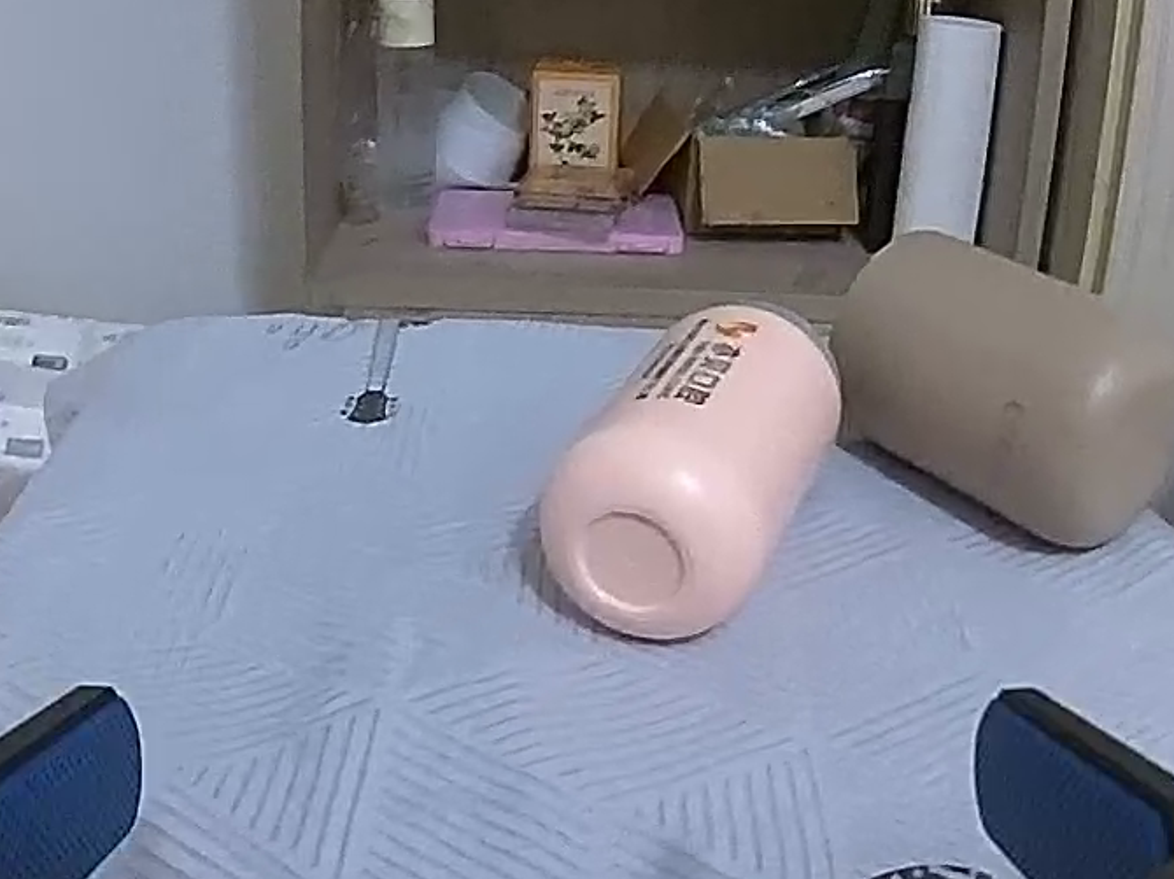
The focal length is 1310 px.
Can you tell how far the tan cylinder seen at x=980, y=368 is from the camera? Approximately 14.7 in.
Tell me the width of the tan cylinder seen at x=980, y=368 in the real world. Approximately 2.8 in.
